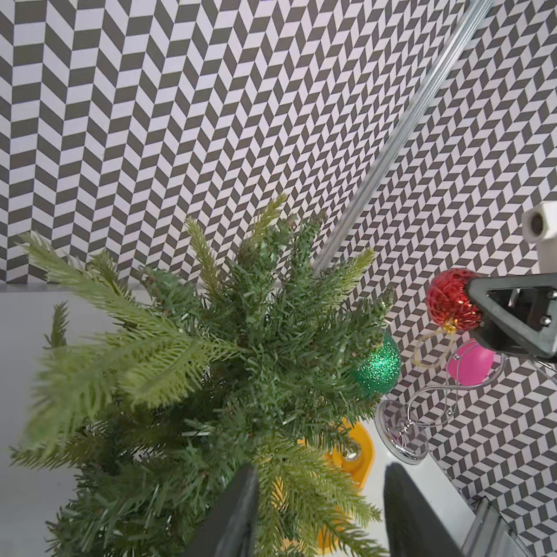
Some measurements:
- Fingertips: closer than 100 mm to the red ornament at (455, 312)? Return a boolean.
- false
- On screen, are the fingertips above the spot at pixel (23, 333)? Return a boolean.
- false
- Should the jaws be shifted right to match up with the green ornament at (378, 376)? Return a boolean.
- true
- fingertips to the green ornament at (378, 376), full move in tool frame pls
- 58 mm right; 73 mm down; 126 mm forward
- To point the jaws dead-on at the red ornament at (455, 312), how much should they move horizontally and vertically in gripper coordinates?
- 135 mm right; 50 mm down
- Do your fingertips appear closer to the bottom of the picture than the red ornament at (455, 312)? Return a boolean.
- true
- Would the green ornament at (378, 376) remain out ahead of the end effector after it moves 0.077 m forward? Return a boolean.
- true
